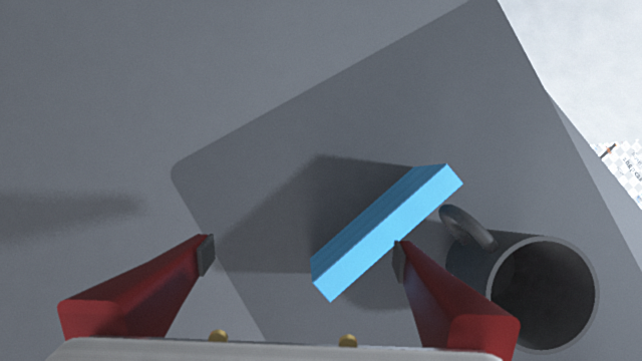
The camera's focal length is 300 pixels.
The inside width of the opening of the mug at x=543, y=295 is 0.073 meters.
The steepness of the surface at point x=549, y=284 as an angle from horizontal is 84 degrees.
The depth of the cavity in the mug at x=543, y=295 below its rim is 0.067 meters.
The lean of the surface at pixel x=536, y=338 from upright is 5 degrees.
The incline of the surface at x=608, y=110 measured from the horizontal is 90 degrees.
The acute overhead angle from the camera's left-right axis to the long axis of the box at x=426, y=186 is 41 degrees.
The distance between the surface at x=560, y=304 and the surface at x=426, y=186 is 0.138 meters.
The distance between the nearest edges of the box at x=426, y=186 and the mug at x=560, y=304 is 0.011 meters.
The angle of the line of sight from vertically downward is 3 degrees.
